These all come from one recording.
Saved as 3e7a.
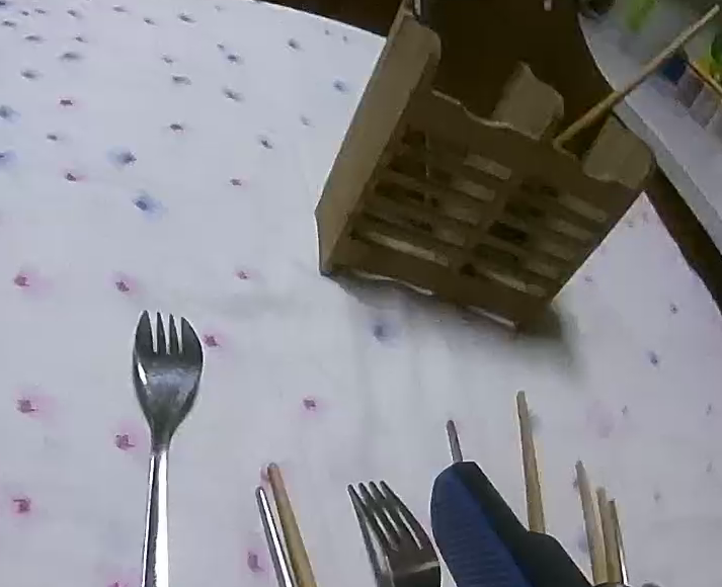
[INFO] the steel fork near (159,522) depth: 213 millimeters
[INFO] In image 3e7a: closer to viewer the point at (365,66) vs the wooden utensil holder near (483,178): the wooden utensil holder near (483,178)
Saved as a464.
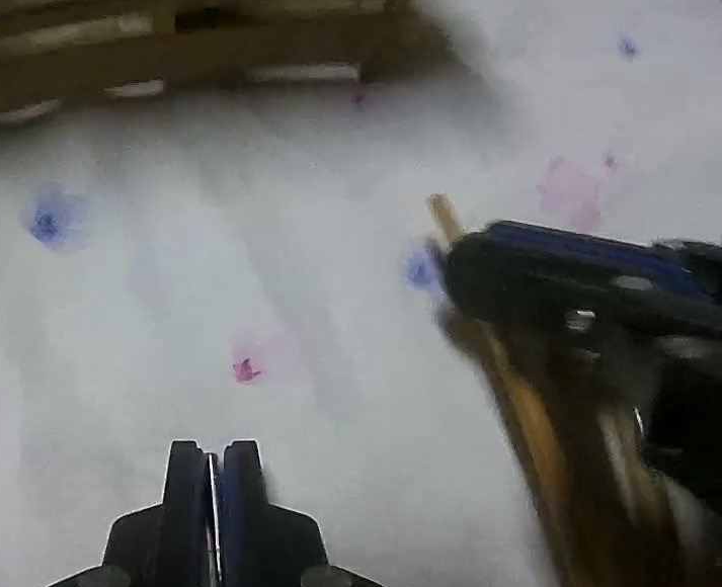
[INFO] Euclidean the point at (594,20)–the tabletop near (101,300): 228 millimeters
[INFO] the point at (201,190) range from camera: 149 millimeters
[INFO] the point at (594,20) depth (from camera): 241 millimeters
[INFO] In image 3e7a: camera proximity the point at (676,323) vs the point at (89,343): the point at (89,343)
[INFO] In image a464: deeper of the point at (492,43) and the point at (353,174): the point at (492,43)
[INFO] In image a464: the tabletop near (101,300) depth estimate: 129 millimeters
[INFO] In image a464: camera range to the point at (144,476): 115 millimeters
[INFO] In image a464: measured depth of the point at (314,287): 145 millimeters
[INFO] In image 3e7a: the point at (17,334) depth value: 236 millimeters
